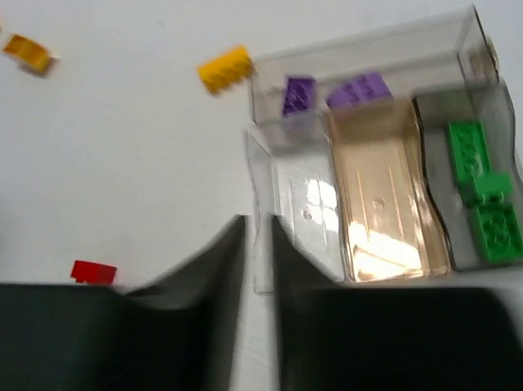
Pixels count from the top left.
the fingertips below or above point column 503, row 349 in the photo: above
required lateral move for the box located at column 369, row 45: right
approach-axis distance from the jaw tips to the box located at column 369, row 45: 31.9 centimetres
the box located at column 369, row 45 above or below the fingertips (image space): above
